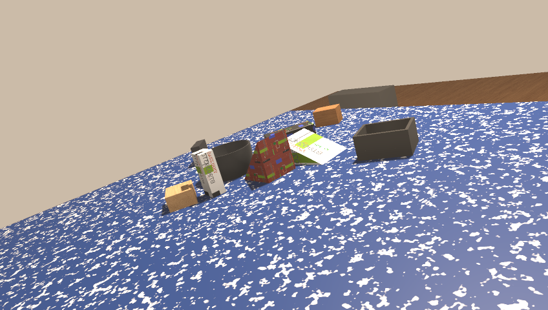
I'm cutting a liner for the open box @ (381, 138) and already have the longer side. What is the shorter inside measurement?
Approximately 68 mm.
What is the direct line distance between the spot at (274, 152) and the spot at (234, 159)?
Approximately 108 mm.
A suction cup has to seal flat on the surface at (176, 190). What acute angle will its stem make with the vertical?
Approximately 1°.
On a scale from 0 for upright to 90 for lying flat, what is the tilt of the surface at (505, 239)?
Approximately 90°.
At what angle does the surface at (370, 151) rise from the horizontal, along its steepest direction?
Approximately 90°.
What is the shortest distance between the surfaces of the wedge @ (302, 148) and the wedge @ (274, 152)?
Approximately 15 mm.
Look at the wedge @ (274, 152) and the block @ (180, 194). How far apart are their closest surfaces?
Approximately 104 mm.
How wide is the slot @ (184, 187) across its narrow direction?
Approximately 16 mm.
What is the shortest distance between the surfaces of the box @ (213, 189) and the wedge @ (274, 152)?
Approximately 55 mm.
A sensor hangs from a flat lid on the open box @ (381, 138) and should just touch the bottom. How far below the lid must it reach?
Approximately 43 mm.
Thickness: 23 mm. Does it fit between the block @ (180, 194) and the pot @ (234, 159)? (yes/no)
Yes.
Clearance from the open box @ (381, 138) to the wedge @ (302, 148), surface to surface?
Approximately 48 mm.
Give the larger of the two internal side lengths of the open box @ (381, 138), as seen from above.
Approximately 89 mm.
